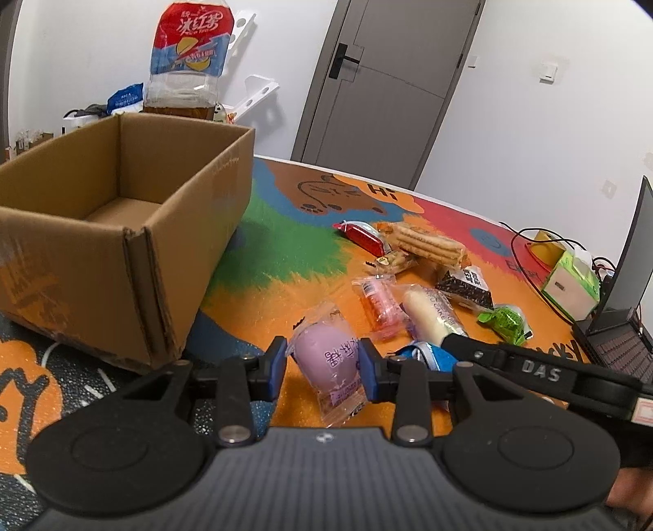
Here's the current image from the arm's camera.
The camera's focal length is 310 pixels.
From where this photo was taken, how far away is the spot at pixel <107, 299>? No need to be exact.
approximately 0.1 metres
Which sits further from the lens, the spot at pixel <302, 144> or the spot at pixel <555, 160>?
the spot at pixel <302, 144>
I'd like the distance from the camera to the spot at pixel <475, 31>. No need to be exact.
approximately 1.3 metres
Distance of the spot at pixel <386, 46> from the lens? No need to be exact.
approximately 1.4 metres
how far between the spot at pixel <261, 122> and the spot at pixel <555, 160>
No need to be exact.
approximately 1.6 metres
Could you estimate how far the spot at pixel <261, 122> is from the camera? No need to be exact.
approximately 1.7 metres
